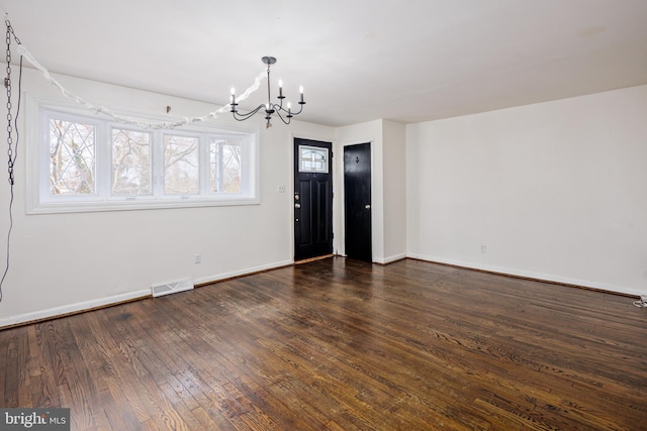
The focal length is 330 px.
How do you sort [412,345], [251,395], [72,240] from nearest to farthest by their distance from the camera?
[251,395] → [412,345] → [72,240]

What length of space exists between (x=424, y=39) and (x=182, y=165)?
324 cm

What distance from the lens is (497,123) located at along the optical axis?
15.8 ft

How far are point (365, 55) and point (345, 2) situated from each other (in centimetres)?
81

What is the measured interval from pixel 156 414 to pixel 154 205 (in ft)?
8.67

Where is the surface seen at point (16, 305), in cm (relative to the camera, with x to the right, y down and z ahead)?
(-289, 85, 312)

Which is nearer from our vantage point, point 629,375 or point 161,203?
point 629,375

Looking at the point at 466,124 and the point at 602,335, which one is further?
the point at 466,124

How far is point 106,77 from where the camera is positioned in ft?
11.1

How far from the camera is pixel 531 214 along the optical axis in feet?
15.0

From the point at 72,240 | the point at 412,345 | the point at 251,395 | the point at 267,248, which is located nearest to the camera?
the point at 251,395

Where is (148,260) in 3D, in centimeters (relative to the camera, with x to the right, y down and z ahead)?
(-209, 54, 395)

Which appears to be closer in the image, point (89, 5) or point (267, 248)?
point (89, 5)

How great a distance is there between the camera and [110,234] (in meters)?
3.66

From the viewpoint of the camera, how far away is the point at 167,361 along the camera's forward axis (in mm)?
2467

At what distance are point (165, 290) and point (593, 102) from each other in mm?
5676

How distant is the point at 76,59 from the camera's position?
115 inches

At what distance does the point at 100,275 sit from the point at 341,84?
3.34 m

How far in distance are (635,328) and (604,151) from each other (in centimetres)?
213

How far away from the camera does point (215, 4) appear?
2.07m

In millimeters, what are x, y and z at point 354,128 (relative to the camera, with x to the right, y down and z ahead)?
(540, -1523, 5809)

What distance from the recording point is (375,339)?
2.78 m

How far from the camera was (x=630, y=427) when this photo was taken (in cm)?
175
